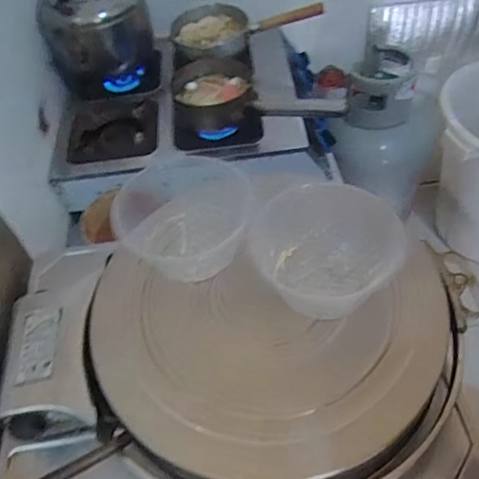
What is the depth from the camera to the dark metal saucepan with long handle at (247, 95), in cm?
96.5
